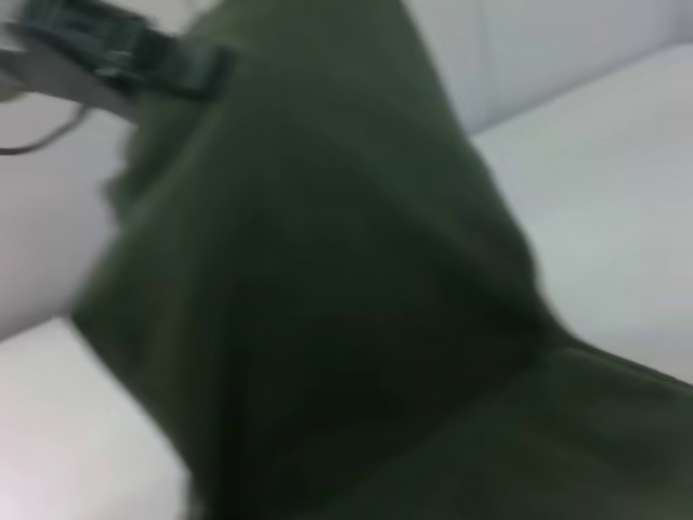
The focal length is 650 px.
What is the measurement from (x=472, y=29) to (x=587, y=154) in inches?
12.11

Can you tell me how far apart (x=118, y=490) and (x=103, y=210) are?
43.9 centimetres

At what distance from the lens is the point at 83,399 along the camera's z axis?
0.502 meters

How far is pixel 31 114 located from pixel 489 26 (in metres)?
0.597

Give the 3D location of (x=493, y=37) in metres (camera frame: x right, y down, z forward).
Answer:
(0.196, -0.315, 0.924)

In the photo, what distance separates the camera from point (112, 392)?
498 millimetres

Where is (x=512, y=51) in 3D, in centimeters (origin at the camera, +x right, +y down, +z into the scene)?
(22.9, -30.2, 94.5)

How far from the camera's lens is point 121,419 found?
0.454 metres

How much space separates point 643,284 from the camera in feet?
1.341

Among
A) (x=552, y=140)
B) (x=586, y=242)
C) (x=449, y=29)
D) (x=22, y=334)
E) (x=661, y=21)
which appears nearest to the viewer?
(x=586, y=242)

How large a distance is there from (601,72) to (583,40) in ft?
0.208

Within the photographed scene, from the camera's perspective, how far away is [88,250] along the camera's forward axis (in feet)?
2.441

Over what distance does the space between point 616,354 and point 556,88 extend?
0.738 meters

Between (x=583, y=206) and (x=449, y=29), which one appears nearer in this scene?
(x=583, y=206)

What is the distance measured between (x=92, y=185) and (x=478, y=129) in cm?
52.9

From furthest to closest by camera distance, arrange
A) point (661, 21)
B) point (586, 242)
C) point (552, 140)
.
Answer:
1. point (661, 21)
2. point (552, 140)
3. point (586, 242)

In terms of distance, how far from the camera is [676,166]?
1.913 feet

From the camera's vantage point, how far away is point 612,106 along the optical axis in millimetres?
842

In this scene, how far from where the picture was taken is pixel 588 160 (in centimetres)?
66.8

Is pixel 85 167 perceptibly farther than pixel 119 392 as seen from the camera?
Yes

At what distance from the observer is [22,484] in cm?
41.5

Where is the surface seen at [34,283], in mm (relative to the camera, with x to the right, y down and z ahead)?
(-349, 23, 726)
